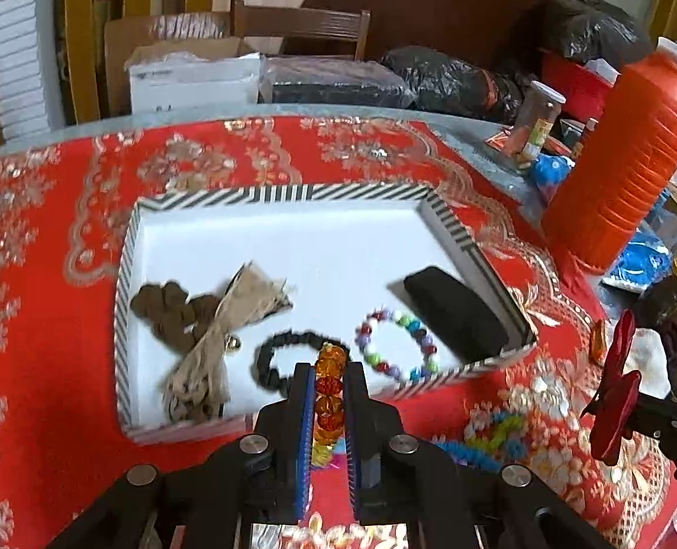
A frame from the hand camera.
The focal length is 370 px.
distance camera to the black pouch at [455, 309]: 0.297 meters
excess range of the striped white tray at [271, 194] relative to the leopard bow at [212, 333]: 0.120 meters
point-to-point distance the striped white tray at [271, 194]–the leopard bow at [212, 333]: 0.171 meters
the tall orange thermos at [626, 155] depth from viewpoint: 0.300 meters
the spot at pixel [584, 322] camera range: 0.368 meters
